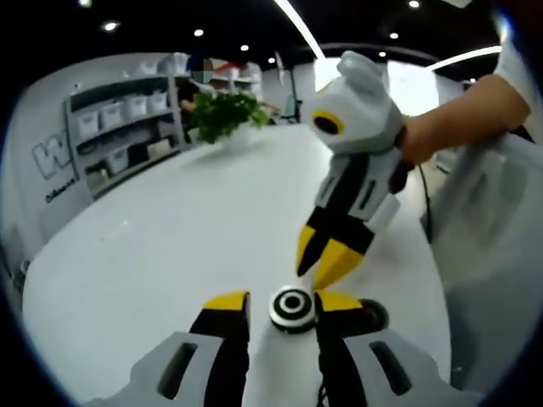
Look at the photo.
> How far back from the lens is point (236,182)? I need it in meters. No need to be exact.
Approx. 0.44 m
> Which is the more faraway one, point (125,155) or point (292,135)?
Point (125,155)
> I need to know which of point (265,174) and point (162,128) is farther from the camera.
Point (162,128)
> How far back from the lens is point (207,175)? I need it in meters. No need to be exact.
Approx. 0.53 m
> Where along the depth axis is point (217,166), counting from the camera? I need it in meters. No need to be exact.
Approx. 0.62 m
